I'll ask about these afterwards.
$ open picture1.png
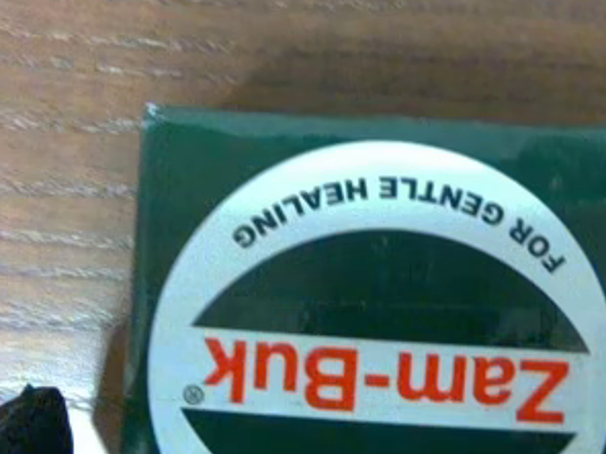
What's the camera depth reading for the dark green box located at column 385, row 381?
78 mm.
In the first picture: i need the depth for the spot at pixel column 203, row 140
81 mm.
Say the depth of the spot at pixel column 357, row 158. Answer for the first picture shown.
78 mm.
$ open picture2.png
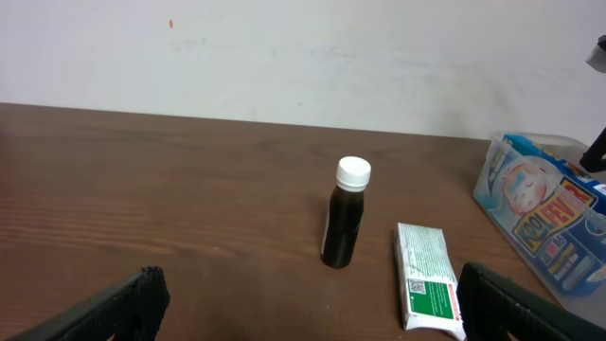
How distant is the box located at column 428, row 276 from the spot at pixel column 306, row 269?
115 mm.
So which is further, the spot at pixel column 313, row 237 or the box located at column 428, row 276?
The spot at pixel column 313, row 237.
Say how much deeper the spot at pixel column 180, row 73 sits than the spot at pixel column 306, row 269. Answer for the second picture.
247 mm.
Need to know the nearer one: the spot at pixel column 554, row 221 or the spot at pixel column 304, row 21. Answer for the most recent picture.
The spot at pixel column 554, row 221.
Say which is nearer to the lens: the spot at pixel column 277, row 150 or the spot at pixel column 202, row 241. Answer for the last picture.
The spot at pixel column 202, row 241.
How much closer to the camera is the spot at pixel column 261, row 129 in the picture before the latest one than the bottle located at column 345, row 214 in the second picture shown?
203 mm.
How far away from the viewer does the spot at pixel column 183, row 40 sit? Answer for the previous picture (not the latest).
108 mm.
